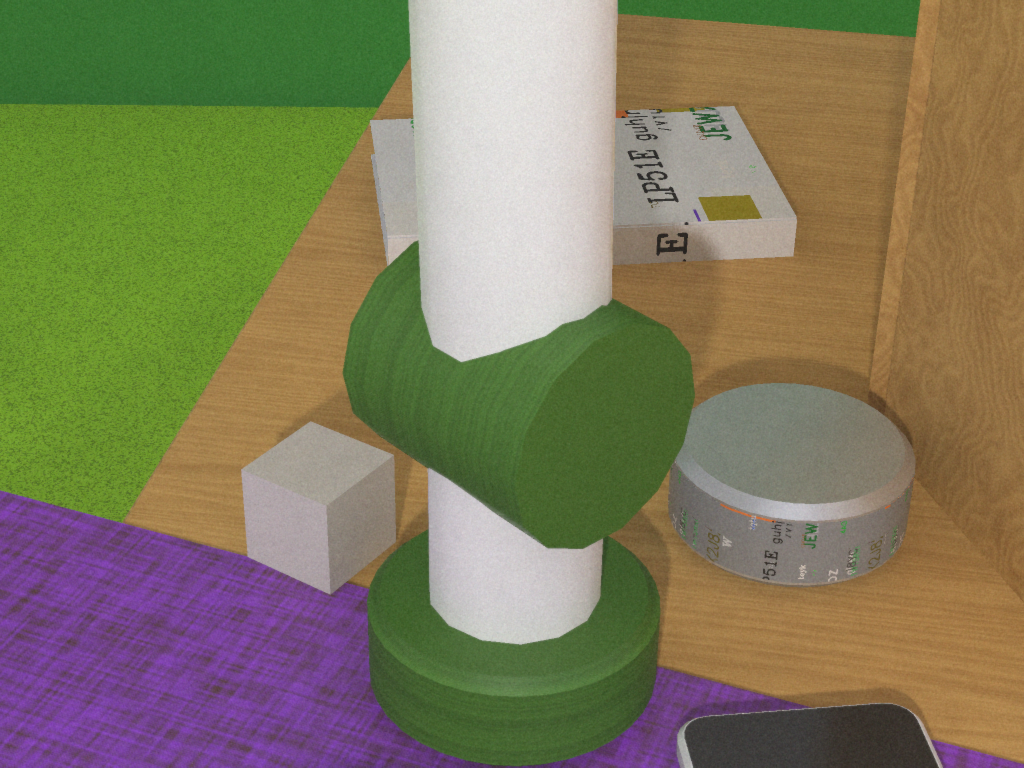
Query: Hey, how wide's the block at (319, 506)? In cm, please. Tell me briefly.
Result: Close to 6.0cm.
Query: If I'm looking through this camera, how far away is the can at (791, 485)? In cm, please. Tell me briefly.
Result: Its depth is about 64.0cm.
Query: Based on this photo, what's the distance between the can at (791, 485) and the block at (319, 506)? In cm, please. Tell me briefly.
Result: Straight line: 15.9cm.
Query: Quick one: depth of the block at (319, 506)? In cm, please. Tell me briefly.
Result: The camera is 62.2cm from the block at (319, 506).
